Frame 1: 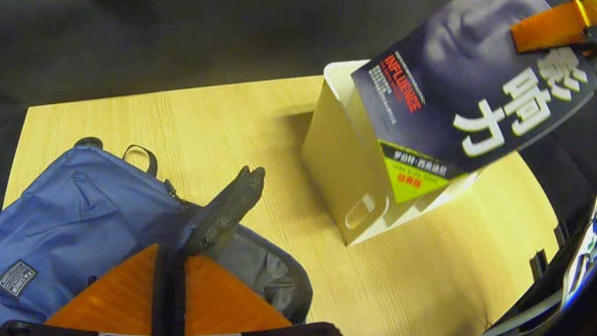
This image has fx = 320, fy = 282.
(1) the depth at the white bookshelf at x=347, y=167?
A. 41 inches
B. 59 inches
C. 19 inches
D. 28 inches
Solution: C
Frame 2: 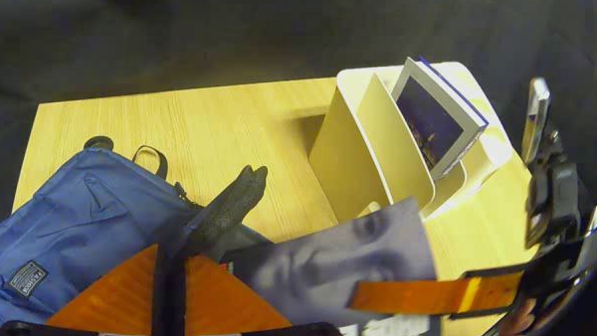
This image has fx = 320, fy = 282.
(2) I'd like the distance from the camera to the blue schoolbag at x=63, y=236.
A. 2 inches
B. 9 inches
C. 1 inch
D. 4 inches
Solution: B
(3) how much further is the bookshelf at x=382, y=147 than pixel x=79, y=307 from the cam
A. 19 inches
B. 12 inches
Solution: A
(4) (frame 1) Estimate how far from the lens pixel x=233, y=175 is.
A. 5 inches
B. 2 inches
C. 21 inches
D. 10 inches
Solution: C
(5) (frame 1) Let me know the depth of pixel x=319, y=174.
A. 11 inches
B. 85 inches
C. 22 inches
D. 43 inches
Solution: C
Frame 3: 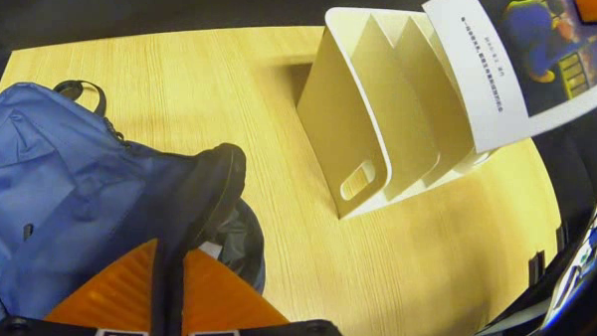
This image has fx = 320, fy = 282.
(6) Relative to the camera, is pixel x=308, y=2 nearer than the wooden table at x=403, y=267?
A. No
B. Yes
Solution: A
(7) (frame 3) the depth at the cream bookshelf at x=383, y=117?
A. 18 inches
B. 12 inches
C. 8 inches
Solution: A
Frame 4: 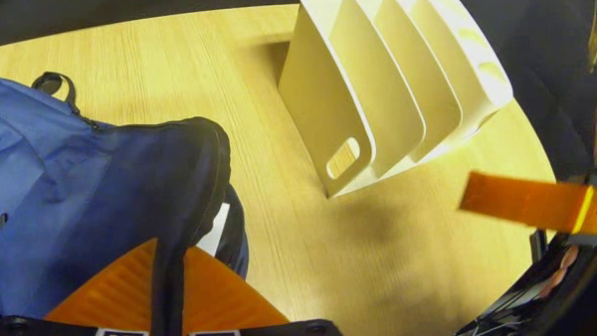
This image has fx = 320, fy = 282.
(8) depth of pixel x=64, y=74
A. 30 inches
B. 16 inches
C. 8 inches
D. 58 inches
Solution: B
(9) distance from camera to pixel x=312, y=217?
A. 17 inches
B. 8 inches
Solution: A
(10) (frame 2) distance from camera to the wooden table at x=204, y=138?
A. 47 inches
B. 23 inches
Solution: B
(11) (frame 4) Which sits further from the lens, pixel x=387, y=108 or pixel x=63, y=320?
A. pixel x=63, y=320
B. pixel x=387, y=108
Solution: B
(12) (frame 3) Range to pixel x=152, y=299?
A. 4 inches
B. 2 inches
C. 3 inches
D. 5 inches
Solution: A
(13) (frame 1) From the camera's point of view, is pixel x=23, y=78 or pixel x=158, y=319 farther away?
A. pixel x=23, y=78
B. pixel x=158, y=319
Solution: A
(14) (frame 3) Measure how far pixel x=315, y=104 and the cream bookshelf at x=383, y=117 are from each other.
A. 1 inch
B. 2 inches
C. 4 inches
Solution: C
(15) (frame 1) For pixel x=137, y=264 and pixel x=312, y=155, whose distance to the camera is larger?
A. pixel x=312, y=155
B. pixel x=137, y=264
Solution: A
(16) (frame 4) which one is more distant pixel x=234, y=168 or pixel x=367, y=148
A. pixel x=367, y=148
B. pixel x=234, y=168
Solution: B
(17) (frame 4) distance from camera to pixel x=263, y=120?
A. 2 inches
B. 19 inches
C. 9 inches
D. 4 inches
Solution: B
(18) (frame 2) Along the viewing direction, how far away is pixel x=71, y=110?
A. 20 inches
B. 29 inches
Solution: A
